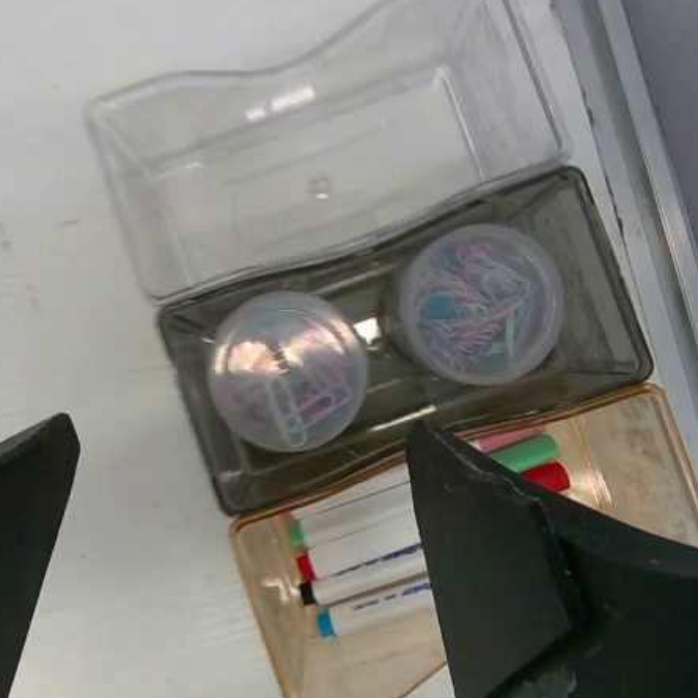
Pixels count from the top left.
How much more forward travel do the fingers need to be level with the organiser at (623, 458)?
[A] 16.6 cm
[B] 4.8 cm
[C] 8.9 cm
[B] 4.8 cm
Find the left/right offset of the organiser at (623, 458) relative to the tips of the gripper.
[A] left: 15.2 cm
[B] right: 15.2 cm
[B] right: 15.2 cm
